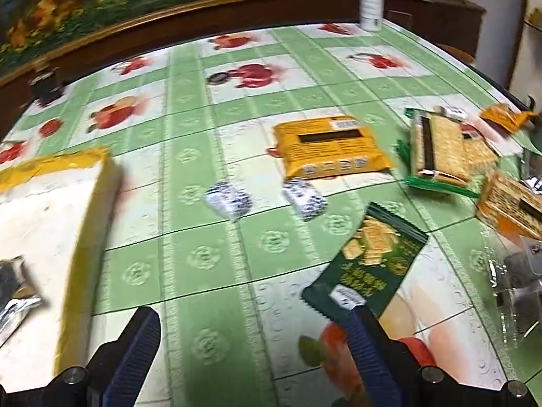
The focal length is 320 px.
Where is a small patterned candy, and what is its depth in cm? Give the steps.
Location: (307, 200)
Edge pixels: (288, 180), (319, 214)
Apparent span = sqrt((319 - 288)^2 + (214 - 180)^2) = 46 px
Real span ≈ 3.6 cm
Distance from the camera = focal length * real span / apparent span = 320 * 3.6 / 46 = 25.0 cm
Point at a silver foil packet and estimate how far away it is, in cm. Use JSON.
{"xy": [4, 296], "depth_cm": 19.3}
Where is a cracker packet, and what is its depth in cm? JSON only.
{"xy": [367, 270], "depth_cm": 19.5}
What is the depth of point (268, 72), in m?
0.43
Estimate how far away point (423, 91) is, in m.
0.36
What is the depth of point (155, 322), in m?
0.11
